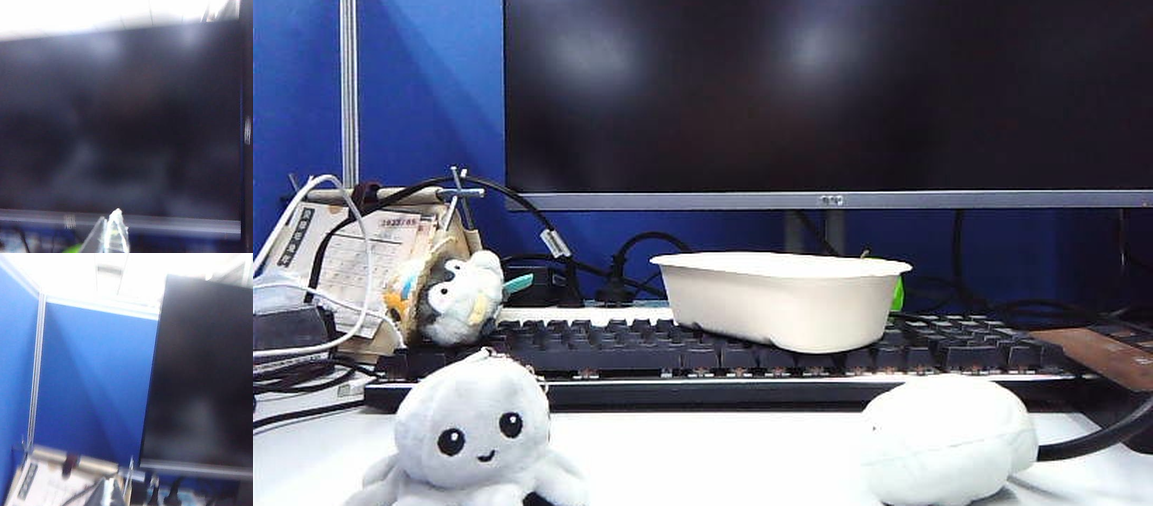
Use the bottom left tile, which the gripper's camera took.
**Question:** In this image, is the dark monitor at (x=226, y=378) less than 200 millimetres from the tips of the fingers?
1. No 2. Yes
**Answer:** 1.

